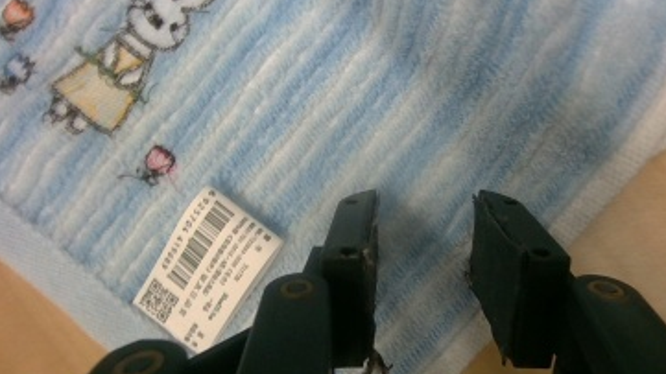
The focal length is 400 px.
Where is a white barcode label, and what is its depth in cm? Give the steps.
Pixel: (207, 264)
Endpoints: (162, 327), (245, 212)
Size in pixels = √((245 - 162)² + (327 - 212)²) = 142 px
Physical size ≈ 4.1 cm
Depth = focal length · physical size / size in pixels = 400 · 4.1 / 142 = 11.5 cm
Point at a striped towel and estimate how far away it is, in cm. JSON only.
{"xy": [384, 98], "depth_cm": 11.7}
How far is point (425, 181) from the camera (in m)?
0.115
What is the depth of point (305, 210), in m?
0.116
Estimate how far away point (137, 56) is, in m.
0.120
